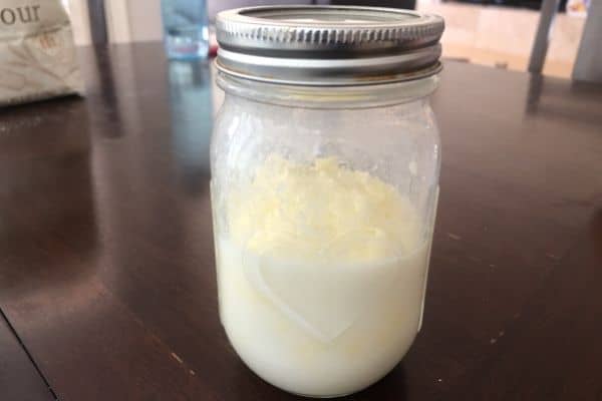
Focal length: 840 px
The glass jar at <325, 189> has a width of 7.8 centimetres.
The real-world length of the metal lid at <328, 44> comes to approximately 6.9 centimetres.
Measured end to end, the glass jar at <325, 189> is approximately 13.3 centimetres.
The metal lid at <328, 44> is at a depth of 25.4 centimetres.
